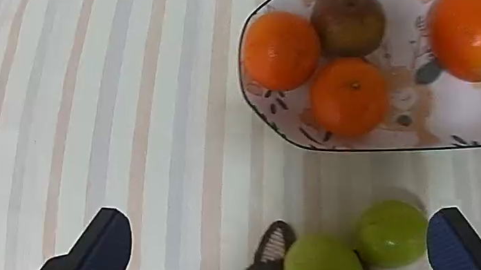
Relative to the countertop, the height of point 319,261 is 4.6 centimetres.
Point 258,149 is 0.0 centimetres above the countertop.
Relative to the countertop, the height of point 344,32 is 5.5 centimetres.
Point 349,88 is 5.6 centimetres above the countertop.
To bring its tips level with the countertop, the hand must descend 21.0 centimetres.
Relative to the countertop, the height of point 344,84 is 5.5 centimetres.
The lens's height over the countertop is 34.4 centimetres.
